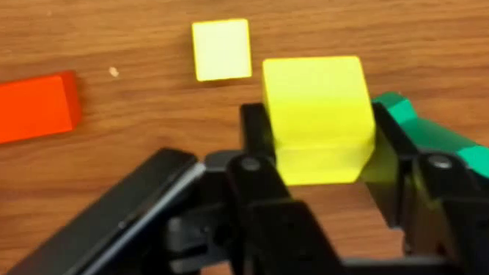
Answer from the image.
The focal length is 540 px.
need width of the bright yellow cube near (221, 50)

Something like 3.1 cm.

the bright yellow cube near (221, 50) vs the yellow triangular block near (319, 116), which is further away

Looks like the bright yellow cube.

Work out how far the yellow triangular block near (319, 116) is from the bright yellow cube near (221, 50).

My estimate is 13.4 cm.

